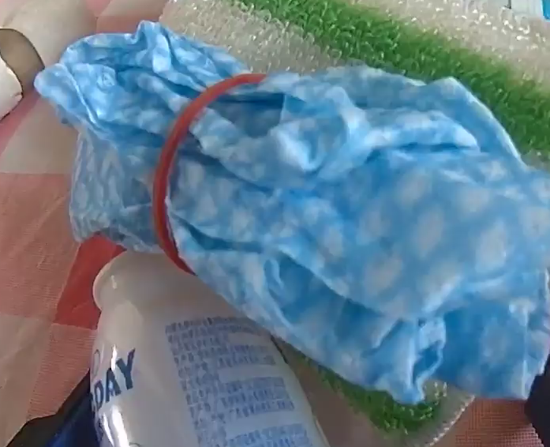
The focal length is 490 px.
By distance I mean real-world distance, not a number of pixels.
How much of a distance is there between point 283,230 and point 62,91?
54 millimetres

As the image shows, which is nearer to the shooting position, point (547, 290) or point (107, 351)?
point (547, 290)

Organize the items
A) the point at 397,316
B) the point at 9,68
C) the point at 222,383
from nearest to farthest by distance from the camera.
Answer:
1. the point at 397,316
2. the point at 222,383
3. the point at 9,68

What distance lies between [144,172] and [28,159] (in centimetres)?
12.3

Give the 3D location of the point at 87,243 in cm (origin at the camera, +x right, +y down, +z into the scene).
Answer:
(-6.1, 0.6, 14.8)

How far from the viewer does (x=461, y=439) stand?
0.103 m

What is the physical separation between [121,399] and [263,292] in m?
0.036

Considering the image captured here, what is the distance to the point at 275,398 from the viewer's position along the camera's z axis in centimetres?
7.9

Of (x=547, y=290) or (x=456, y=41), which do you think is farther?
(x=456, y=41)

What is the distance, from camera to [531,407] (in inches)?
3.96

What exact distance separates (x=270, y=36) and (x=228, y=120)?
4.4cm

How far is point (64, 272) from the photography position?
0.142 metres

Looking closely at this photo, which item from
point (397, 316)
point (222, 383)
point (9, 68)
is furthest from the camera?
point (9, 68)

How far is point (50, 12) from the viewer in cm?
18.8

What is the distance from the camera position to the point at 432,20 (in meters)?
0.087

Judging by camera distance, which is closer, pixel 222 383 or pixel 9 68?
pixel 222 383

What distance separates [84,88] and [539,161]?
3.29 inches

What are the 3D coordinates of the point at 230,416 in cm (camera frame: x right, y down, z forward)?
(-0.8, 3.1, 7.4)

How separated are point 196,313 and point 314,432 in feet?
0.096

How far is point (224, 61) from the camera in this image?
0.089 m

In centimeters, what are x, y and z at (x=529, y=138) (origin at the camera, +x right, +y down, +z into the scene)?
(4.3, -1.5, 7.4)

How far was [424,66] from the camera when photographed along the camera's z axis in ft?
0.282

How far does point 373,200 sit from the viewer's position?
60mm
